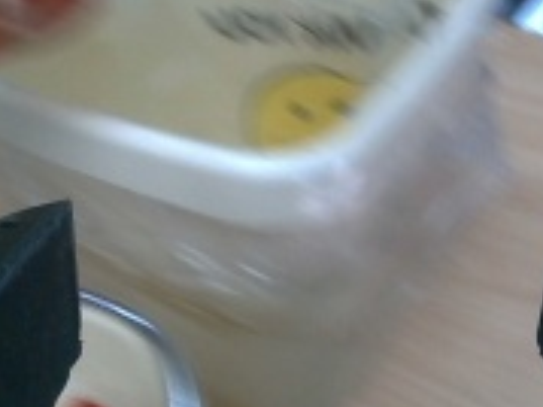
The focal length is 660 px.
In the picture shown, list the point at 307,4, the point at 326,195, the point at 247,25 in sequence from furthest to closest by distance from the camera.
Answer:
the point at 247,25 → the point at 307,4 → the point at 326,195

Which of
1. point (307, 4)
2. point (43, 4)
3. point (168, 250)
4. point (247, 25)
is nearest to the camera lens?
point (43, 4)

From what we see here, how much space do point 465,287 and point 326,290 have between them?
0.155 m

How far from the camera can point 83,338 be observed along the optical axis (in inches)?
5.96

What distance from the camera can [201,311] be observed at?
0.643 ft

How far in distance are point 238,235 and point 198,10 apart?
0.181m

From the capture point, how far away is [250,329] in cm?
19.6

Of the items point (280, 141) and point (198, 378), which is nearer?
point (198, 378)

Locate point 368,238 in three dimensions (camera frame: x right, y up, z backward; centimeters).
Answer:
(2.7, -1.0, -18.4)

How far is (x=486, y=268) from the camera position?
323mm

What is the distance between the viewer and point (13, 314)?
0.074 meters

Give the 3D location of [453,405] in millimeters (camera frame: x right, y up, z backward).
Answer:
(74, -82, -269)

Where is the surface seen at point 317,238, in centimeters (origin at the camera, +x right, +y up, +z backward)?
(1.1, -0.9, -16.3)

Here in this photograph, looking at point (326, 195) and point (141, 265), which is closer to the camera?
point (326, 195)

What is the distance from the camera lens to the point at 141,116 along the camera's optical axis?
12.60 inches

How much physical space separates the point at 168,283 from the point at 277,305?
0.031m

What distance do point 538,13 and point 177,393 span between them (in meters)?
1.761

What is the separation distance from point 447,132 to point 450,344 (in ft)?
0.378

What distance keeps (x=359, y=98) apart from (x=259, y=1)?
0.212 ft

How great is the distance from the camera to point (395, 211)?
0.198m

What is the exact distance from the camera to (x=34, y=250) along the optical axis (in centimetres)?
8.0

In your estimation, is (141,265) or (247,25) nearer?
(141,265)

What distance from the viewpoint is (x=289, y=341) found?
19.9 centimetres
